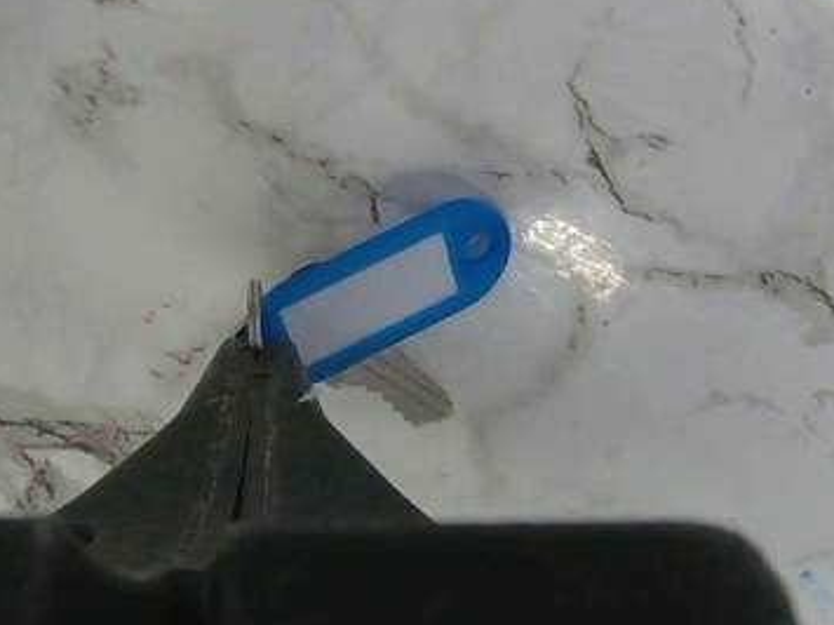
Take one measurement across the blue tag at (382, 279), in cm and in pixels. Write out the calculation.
Actual span: about 2.0 cm
Endpoints: (364, 242), (411, 337)
Span in the image = sqrt((411 - 364)^2 + (337 - 242)^2) = 106 px
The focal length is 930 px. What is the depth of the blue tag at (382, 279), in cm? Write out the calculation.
Distance = focal length * actual span / span in the image = 930 * 2.0 / 106 = 17.5 cm
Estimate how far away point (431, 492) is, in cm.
19.2
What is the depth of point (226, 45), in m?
0.156
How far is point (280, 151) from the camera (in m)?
0.163
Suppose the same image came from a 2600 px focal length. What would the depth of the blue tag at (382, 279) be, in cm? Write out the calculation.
Distance = focal length * actual span / span in the image = 2600 * 2.0 / 106 = 49.1 cm
